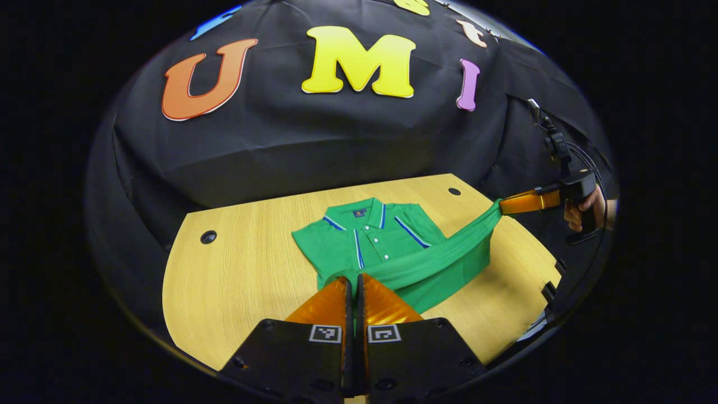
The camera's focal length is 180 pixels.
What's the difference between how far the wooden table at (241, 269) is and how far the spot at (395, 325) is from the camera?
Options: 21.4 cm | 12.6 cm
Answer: 21.4 cm
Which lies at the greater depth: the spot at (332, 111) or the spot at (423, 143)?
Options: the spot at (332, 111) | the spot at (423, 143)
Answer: the spot at (423, 143)
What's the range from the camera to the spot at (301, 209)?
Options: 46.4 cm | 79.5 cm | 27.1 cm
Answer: 46.4 cm
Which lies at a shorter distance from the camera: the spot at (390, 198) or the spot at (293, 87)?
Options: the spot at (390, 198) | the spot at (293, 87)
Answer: the spot at (293, 87)
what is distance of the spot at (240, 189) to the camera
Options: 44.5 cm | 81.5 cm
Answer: 44.5 cm
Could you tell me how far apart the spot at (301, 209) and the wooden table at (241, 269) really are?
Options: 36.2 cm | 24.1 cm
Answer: 24.1 cm
